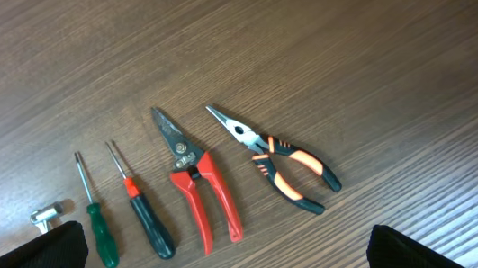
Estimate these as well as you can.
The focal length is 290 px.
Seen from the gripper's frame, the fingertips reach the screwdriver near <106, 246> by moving 131 mm left, 175 mm down and 161 mm forward.
